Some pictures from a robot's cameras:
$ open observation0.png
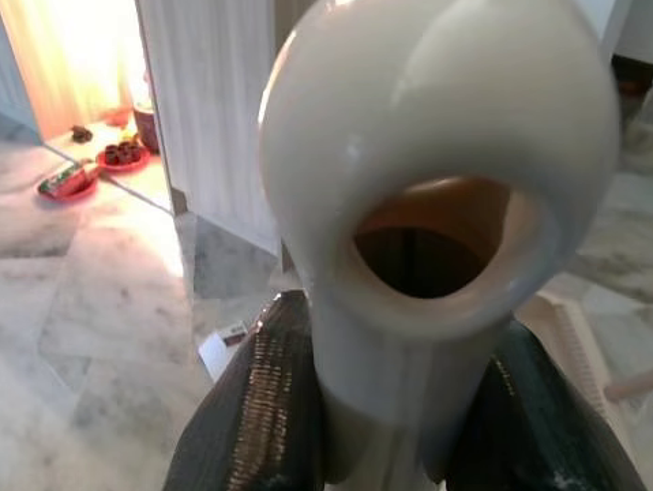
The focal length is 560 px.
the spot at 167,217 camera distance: 59 inches
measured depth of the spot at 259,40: 40 inches
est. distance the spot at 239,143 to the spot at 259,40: 10 inches
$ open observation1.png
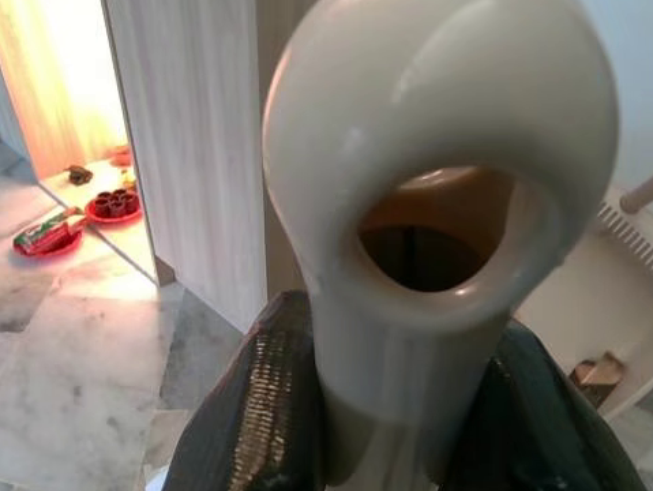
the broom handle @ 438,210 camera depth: 3 inches
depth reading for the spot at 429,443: 3 inches
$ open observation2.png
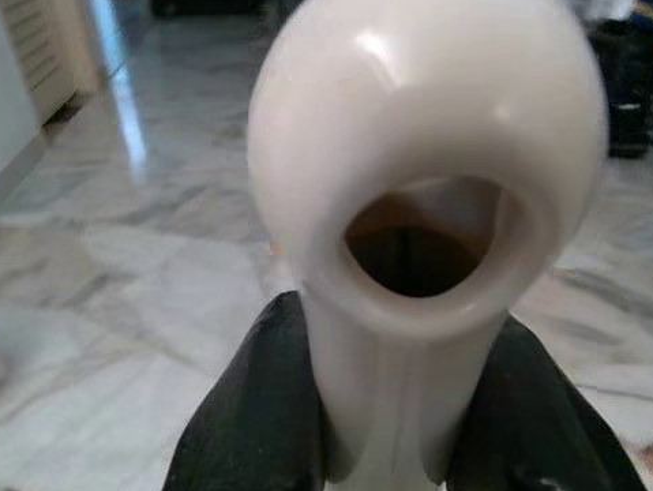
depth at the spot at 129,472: 36 inches
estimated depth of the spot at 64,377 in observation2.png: 44 inches
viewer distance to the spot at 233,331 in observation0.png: 44 inches
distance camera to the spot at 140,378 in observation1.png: 41 inches
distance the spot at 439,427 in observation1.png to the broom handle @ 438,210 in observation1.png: 1 inch
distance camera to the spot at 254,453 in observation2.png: 2 inches
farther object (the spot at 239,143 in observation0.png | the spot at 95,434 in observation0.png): the spot at 239,143 in observation0.png
